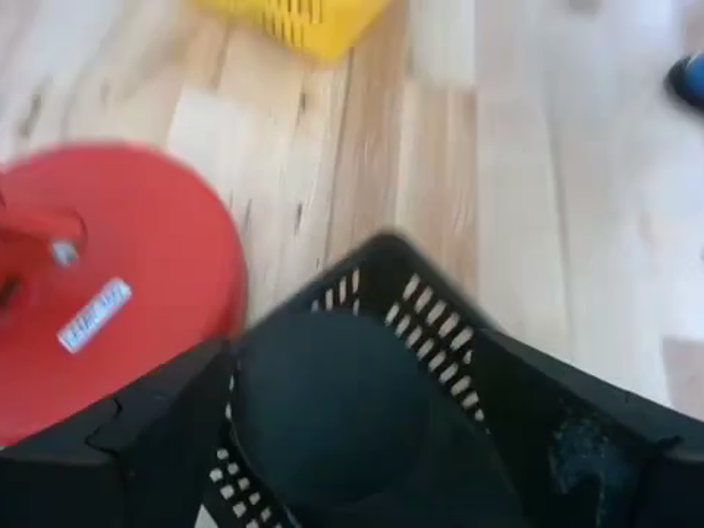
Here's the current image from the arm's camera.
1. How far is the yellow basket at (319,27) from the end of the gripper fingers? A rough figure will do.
approximately 9 inches
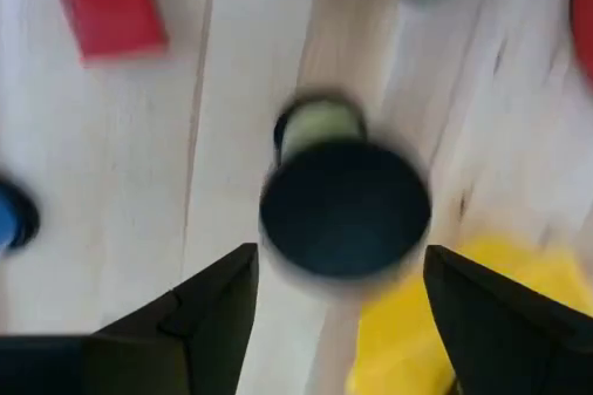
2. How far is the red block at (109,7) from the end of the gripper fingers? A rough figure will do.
approximately 6 inches
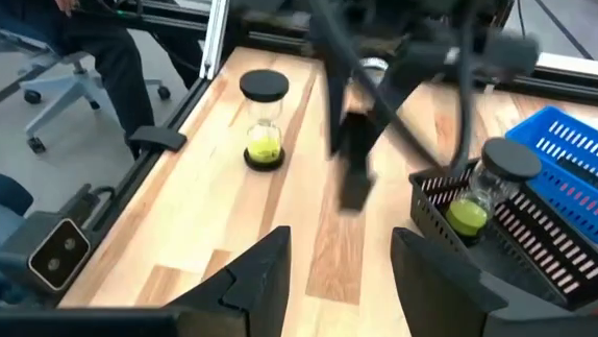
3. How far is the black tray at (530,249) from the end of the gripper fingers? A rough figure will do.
approximately 12 inches
